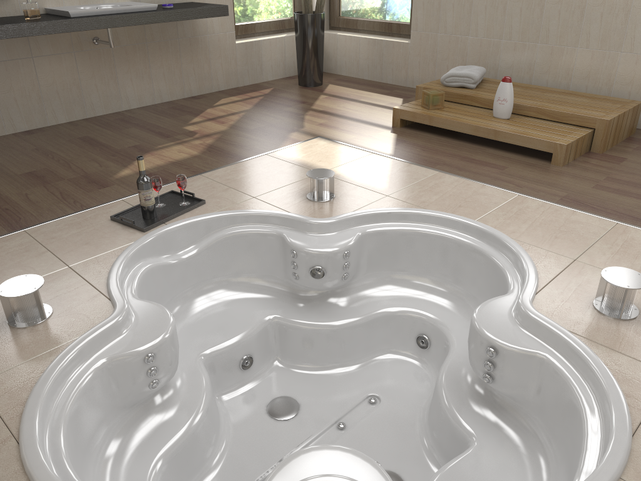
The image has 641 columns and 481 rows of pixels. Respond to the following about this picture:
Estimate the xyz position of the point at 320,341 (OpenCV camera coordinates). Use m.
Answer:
(0.00, 0.48, 2.63)

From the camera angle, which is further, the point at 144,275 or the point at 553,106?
the point at 553,106

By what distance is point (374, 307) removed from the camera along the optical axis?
2722 mm

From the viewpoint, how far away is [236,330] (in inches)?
101

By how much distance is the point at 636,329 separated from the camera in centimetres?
190

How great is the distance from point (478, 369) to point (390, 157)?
1.75m

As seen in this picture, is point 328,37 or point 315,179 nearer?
point 315,179

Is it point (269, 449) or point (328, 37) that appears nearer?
point (269, 449)

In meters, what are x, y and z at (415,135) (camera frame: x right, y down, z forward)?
(0.67, -0.74, 3.90)

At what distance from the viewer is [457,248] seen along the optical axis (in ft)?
8.67

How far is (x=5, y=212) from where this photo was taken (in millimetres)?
2809

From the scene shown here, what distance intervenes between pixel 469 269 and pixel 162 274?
4.70 ft

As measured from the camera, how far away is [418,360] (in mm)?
2724

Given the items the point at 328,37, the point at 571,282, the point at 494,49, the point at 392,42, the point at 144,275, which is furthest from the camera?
the point at 328,37

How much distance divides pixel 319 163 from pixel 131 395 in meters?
1.88

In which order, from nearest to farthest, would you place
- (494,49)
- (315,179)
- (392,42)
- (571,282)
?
(571,282) → (315,179) → (494,49) → (392,42)

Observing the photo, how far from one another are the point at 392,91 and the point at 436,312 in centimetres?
299

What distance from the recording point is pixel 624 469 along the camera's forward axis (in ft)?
4.57

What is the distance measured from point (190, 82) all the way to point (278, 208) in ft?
8.65

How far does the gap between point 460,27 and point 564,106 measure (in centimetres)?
140

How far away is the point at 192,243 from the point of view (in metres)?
2.71

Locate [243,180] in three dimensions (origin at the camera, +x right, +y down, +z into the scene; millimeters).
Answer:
(-441, -341, 3166)

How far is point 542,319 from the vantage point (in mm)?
1924
